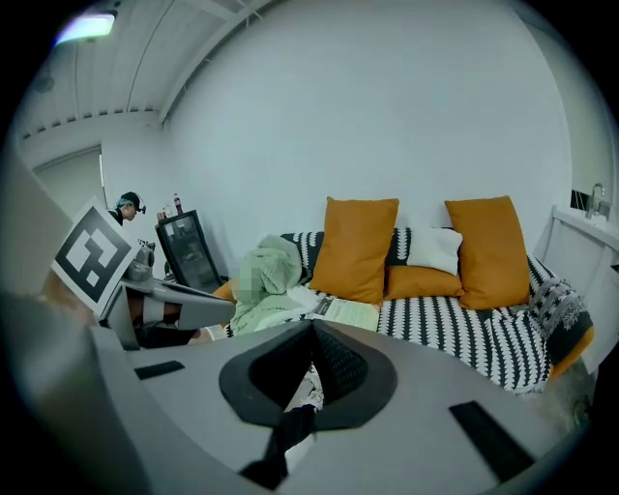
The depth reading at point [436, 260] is 53.8 centimetres.
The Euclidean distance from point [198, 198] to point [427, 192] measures 220.9 centimetres.
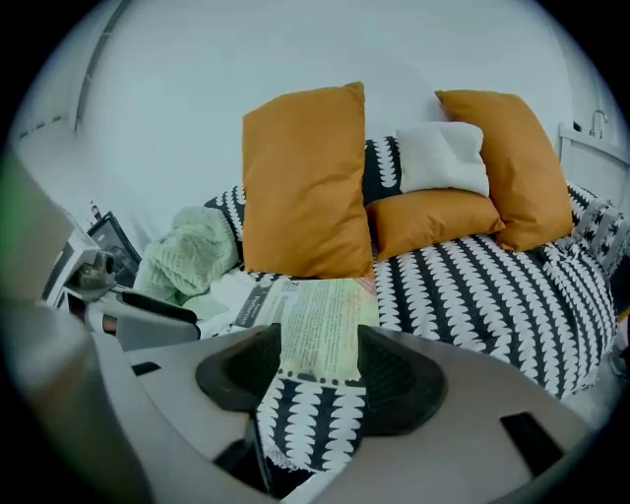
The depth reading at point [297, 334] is 19.9 centimetres.
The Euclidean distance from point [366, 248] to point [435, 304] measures 18.2 centimetres.
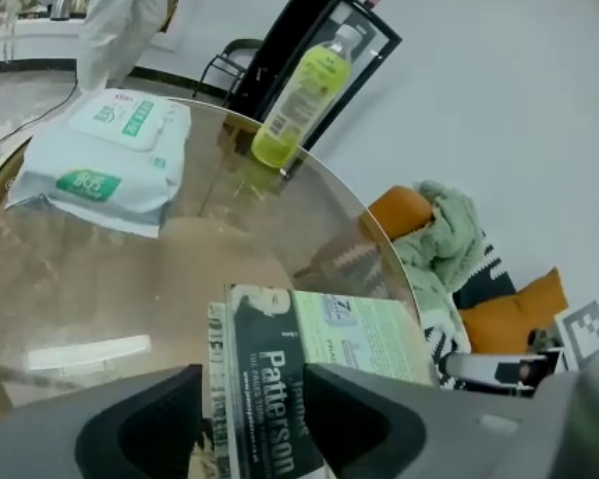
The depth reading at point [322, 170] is 47.5 centimetres.
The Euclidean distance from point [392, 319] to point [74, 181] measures 28.1 centimetres.
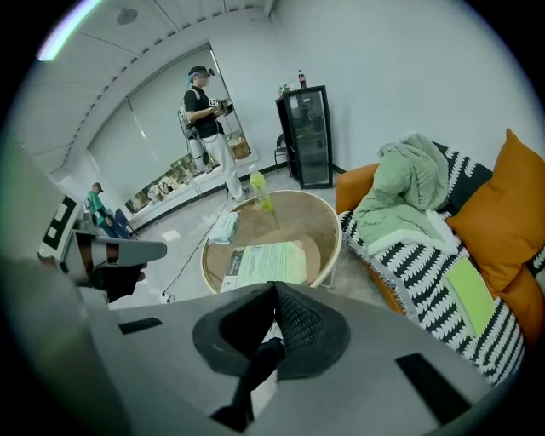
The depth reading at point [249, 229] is 55.3 centimetres.
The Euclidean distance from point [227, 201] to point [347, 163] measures 174.7 centimetres.
